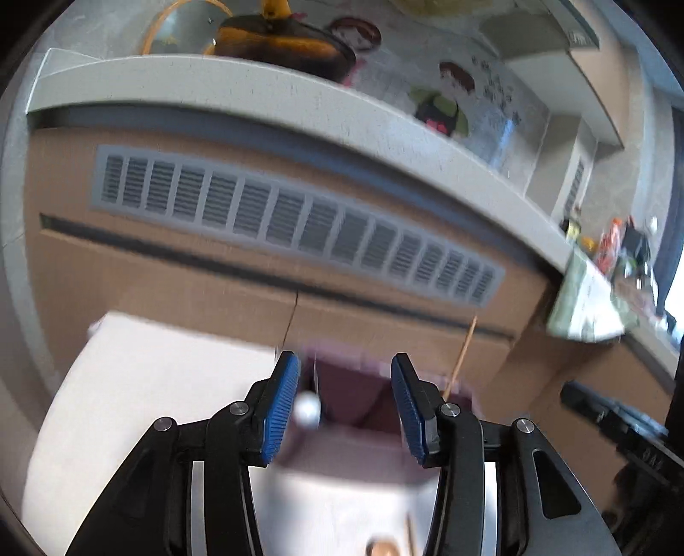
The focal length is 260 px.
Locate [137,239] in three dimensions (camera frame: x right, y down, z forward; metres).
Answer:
(-0.245, -0.059, 0.239)

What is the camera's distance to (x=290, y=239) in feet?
0.912

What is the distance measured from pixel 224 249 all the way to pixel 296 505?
0.891 ft

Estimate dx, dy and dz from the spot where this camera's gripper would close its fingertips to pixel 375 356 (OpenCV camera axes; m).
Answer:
(0.049, 0.067, 0.257)

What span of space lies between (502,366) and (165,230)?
0.647 metres

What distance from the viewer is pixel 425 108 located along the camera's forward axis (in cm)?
69.8

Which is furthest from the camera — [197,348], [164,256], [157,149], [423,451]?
[197,348]

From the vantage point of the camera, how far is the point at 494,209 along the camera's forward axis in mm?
278

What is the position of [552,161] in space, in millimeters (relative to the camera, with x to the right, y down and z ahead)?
(886, -540, 749)

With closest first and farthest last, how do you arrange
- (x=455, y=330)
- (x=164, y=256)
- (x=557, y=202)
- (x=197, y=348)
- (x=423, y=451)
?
(x=423, y=451)
(x=164, y=256)
(x=197, y=348)
(x=455, y=330)
(x=557, y=202)

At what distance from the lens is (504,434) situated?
65 millimetres

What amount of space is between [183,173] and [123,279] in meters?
0.164

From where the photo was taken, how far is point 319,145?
0.237m

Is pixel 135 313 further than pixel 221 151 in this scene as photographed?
Yes

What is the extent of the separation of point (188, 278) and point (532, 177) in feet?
4.155

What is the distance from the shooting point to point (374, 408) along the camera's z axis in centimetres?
24.7

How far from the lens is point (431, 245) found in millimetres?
314

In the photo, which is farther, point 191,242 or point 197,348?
point 197,348

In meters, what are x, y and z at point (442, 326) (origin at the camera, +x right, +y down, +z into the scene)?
(0.157, 0.058, 0.392)

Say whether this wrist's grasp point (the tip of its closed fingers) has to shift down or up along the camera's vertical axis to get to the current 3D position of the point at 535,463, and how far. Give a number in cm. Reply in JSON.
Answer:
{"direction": "down", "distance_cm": 1.7}

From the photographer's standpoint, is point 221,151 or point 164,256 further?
point 164,256

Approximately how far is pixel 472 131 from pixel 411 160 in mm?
796

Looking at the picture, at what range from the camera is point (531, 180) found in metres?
0.869

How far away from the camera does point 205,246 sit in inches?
10.28

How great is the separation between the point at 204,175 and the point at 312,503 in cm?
33.8

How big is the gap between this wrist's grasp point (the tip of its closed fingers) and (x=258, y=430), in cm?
6.8

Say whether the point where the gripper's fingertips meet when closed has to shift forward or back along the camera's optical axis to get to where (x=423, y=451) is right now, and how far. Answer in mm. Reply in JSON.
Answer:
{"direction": "back", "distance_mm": 66}
